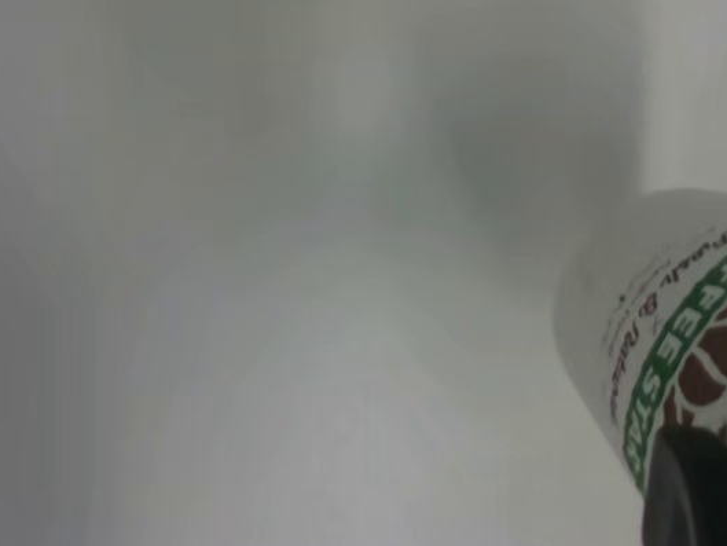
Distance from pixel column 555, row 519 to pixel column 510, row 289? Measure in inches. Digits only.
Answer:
3.5
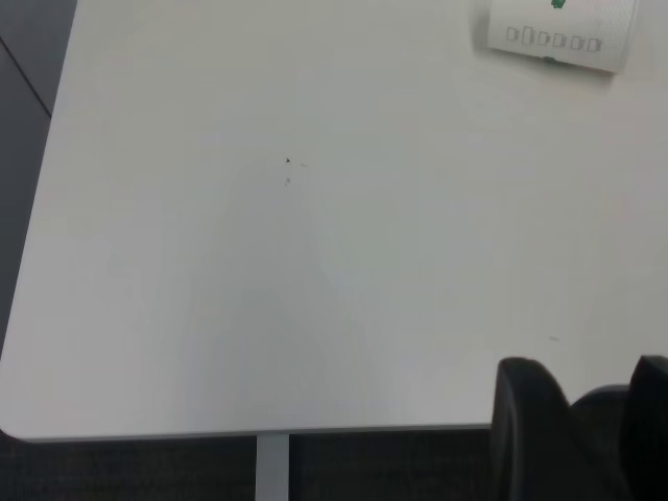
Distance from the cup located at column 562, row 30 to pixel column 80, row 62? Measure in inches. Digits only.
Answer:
17.6
